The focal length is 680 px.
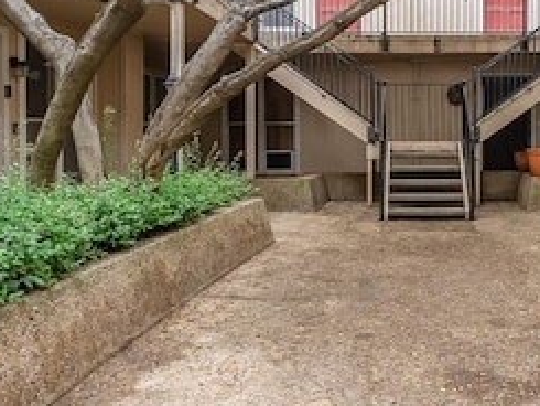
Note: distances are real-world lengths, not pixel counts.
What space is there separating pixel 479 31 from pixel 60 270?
10.3m

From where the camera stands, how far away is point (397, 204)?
30.4 feet

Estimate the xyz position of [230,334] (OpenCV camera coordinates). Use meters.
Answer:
(-0.19, 0.75, 4.21)

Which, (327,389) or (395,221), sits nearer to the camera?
(327,389)

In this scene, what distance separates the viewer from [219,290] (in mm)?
5274

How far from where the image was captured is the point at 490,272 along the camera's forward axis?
553cm

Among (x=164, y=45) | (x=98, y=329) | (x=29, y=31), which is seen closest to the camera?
(x=98, y=329)

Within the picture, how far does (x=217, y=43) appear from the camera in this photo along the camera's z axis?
5.18 m

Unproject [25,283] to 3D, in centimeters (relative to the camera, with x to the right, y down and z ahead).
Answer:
(-101, 33, 330)

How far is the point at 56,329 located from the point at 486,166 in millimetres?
10727

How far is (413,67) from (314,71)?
205 cm

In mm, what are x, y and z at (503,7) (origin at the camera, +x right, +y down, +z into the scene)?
(4526, -3804, 12359)

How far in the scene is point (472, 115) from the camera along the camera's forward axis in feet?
34.8

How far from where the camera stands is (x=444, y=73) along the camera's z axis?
477 inches

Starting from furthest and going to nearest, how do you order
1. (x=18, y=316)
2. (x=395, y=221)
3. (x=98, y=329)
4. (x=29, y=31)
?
(x=395, y=221) → (x=29, y=31) → (x=98, y=329) → (x=18, y=316)

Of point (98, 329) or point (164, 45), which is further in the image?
point (164, 45)

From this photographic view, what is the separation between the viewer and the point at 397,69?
12.2m

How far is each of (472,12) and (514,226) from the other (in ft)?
18.9

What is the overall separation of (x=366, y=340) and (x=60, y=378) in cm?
155

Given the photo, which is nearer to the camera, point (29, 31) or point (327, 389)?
point (327, 389)

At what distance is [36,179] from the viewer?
15.1ft

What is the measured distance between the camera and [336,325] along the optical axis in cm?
428

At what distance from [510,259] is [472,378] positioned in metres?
3.02
